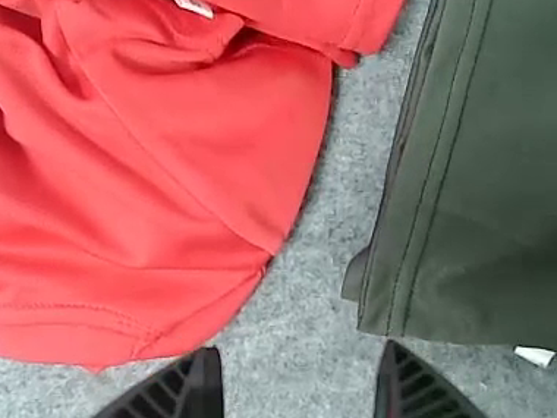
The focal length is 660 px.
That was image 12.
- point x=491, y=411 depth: 0.26 m
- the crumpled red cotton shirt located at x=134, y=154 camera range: 0.23 m
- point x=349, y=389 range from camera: 0.27 m
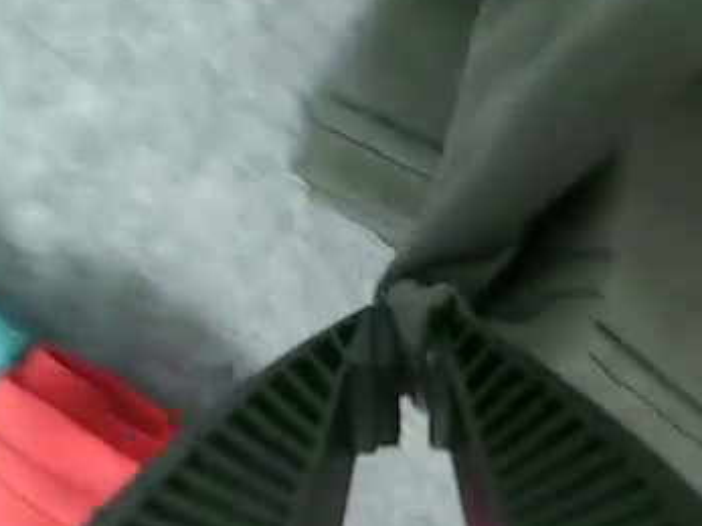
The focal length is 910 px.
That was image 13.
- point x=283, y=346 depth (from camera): 0.23 m
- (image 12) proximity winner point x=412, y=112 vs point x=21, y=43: point x=21, y=43
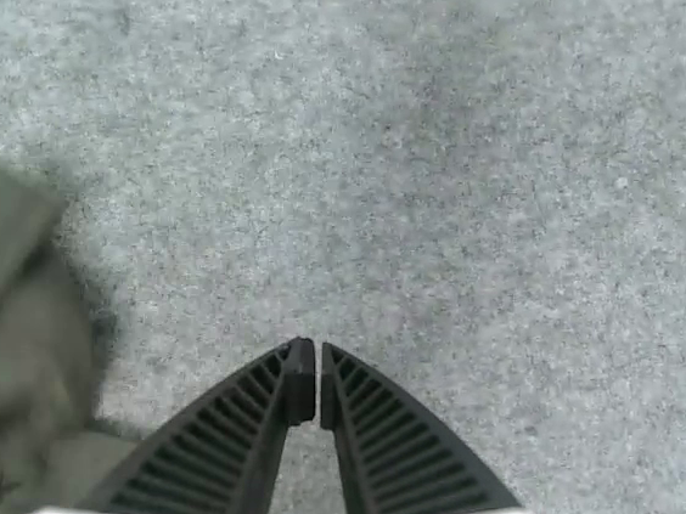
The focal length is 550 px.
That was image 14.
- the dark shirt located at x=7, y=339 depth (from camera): 0.23 m
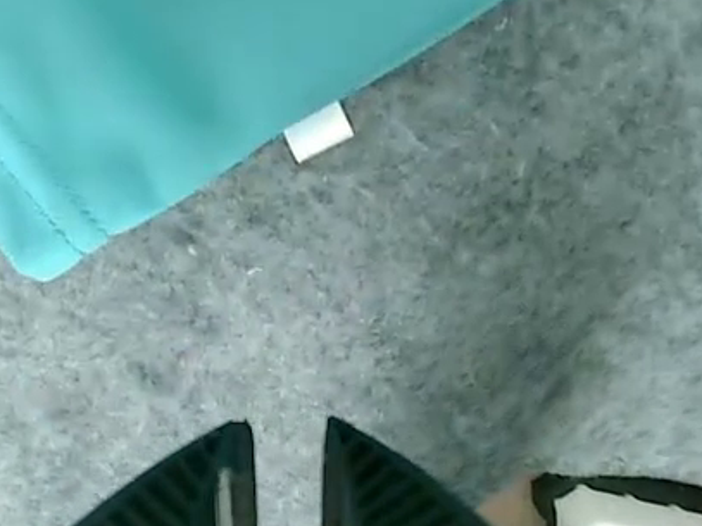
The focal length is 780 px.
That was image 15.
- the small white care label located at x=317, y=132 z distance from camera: 0.17 m
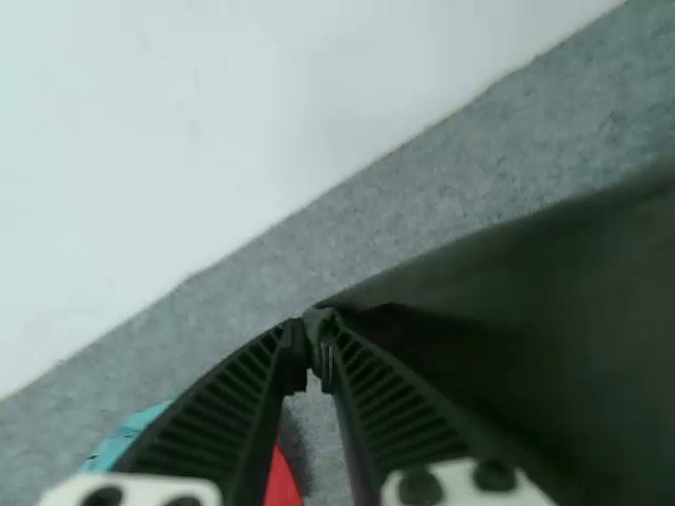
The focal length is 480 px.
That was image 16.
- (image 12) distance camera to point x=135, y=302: 0.25 m
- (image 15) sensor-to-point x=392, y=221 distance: 0.18 m
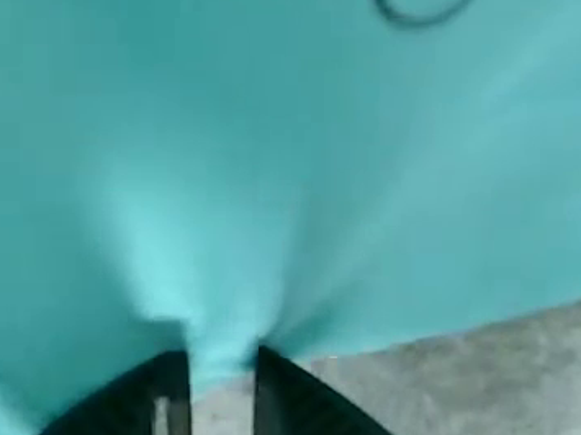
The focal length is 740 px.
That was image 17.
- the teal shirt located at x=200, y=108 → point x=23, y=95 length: 0.02 m
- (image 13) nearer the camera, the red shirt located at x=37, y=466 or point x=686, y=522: point x=686, y=522
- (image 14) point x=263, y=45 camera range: 0.27 m
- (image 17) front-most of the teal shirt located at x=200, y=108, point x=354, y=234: the teal shirt located at x=200, y=108
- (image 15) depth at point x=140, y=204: 0.17 m
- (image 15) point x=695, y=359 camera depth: 0.21 m
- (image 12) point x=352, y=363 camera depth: 0.27 m
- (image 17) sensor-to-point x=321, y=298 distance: 0.12 m
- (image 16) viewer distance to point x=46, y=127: 0.39 m
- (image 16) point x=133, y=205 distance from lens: 0.46 m
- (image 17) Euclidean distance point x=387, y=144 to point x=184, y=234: 0.03 m
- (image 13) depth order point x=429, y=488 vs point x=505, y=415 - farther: point x=429, y=488
